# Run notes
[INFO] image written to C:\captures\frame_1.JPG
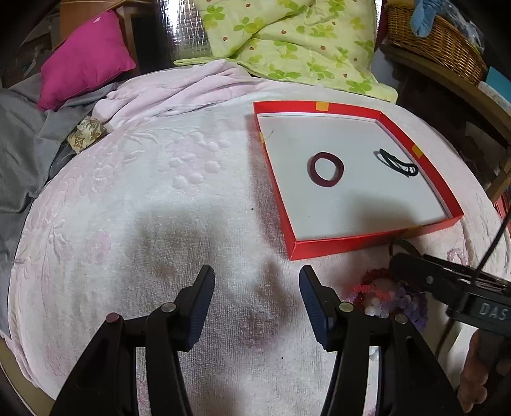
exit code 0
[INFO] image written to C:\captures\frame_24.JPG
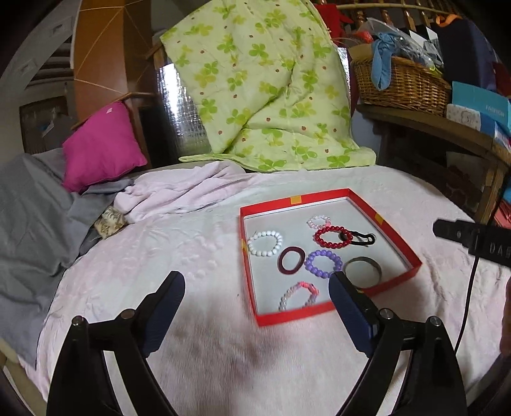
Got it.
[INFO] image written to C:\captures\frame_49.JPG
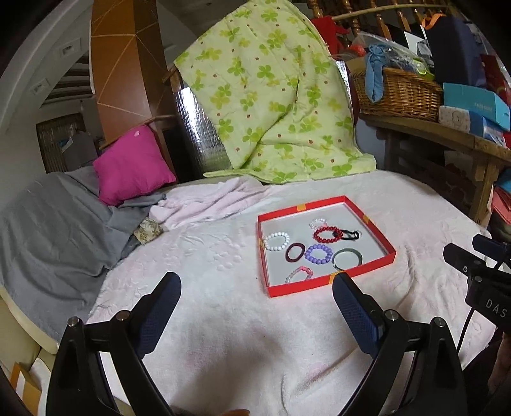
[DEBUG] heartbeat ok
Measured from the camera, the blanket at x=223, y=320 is 31.2 cm away.
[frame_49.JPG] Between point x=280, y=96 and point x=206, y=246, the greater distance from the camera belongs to point x=280, y=96.
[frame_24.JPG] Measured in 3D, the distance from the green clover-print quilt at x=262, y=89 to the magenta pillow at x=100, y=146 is 72.4 cm.
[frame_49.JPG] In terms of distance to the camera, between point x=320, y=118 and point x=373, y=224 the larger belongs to point x=320, y=118.
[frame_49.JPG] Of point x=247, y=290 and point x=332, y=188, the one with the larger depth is point x=332, y=188.
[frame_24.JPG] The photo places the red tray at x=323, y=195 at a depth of 43.1 cm.
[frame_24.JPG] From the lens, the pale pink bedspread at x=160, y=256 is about 36.3 cm away.
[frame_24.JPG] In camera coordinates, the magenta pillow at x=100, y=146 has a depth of 54.6 cm.
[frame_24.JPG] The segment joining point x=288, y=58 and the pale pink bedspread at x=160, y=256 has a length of 96.5 cm.
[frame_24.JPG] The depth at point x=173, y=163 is 100.6 cm.
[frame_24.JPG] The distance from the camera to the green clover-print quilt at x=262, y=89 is 74.2 cm.
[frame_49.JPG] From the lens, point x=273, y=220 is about 55.2 cm away.
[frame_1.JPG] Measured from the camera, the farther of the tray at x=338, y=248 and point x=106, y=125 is point x=106, y=125.
